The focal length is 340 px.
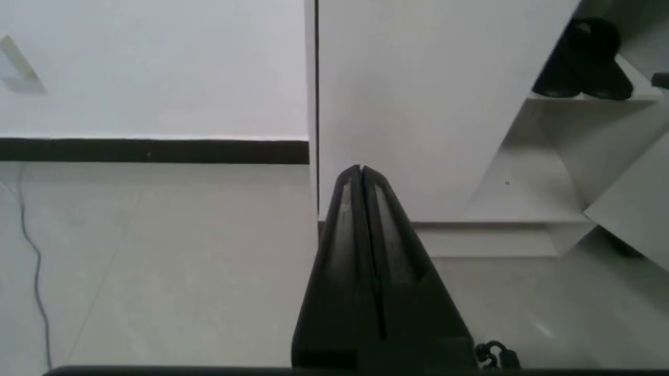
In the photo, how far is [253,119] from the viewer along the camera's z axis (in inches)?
30.75

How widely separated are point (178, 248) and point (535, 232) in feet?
2.63

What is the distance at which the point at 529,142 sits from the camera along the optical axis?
755 millimetres

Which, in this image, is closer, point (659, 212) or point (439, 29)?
point (439, 29)

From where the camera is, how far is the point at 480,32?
1.189 feet

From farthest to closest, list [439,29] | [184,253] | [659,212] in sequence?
[184,253] > [659,212] > [439,29]

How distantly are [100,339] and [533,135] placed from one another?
38.80 inches

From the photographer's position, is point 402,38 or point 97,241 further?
point 97,241

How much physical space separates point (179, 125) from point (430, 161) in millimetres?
583

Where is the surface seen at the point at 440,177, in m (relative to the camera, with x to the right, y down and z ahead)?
(0.171, -0.025, 0.535)

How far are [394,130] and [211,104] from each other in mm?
468

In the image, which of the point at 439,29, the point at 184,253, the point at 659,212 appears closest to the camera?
the point at 439,29

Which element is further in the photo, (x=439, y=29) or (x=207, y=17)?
(x=207, y=17)

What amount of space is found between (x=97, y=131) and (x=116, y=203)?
175 millimetres

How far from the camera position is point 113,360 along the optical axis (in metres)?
0.58

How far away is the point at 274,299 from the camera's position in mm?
678

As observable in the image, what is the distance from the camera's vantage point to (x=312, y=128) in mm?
452

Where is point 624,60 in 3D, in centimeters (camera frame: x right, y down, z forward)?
(49.4, -22.5, 56.4)

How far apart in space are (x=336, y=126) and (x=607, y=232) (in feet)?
2.56

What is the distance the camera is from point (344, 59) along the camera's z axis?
14.93 inches

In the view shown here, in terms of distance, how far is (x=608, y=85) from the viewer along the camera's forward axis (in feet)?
1.66

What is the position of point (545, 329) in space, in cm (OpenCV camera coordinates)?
(43.2, 27.7, 67.9)

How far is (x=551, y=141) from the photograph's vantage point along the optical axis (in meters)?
0.76
